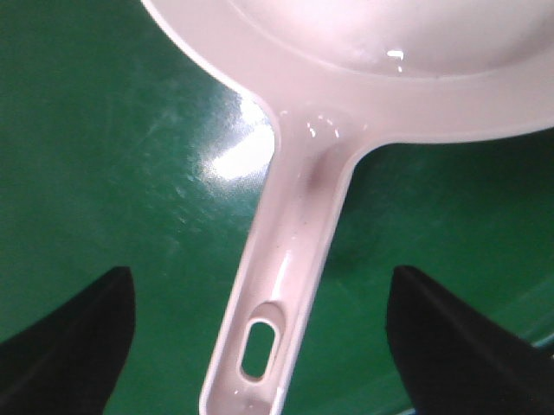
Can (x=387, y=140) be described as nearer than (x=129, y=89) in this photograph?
Yes

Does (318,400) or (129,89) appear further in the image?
(318,400)

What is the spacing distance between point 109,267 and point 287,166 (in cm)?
18.4

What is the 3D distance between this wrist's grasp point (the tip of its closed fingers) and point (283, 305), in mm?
42

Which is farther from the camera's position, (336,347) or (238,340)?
(336,347)

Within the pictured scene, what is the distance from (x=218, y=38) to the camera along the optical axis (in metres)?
0.17

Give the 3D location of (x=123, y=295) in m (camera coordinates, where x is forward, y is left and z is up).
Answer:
(0.095, 0.031, -0.024)

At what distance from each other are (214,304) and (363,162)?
0.439 ft

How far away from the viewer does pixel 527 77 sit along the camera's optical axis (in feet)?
0.52

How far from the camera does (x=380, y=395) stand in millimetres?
256

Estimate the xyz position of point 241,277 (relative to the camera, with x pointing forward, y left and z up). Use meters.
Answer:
(0.164, 0.008, -0.034)

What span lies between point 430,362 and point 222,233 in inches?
6.85

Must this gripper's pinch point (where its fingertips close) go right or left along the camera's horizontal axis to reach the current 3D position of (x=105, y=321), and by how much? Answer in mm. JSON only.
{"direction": "left", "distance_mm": 32}

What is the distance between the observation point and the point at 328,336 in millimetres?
255

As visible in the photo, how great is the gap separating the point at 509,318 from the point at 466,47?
13.6 centimetres

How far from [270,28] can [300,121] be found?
0.06 m

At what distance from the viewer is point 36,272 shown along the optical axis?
1.005 feet

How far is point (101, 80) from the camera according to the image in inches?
9.43

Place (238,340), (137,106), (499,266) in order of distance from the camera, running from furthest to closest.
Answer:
(137,106) > (499,266) > (238,340)

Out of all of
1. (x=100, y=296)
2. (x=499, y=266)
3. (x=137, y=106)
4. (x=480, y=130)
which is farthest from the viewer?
(x=137, y=106)

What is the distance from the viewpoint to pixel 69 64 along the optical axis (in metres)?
0.24

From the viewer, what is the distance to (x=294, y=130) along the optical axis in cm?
15.3

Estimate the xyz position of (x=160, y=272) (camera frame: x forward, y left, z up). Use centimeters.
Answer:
(27.5, 6.6, -5.4)

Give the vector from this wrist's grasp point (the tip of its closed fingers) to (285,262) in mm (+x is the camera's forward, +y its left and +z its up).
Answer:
(35, -8, 3)

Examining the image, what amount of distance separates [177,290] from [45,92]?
145mm

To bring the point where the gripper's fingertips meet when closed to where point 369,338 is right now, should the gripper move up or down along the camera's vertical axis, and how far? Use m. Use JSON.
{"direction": "down", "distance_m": 0.056}

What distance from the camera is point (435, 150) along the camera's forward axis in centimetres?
20.3
